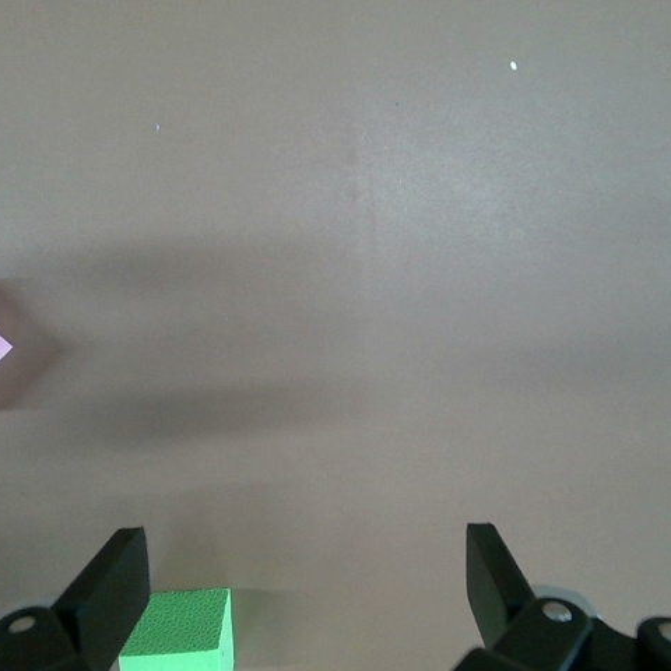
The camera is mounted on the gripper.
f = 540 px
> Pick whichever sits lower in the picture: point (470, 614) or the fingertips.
point (470, 614)
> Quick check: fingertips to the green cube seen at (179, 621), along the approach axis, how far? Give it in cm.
roughly 17.3 cm
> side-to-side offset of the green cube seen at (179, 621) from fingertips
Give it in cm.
9.5 cm to the left
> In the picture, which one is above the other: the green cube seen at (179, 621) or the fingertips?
the fingertips
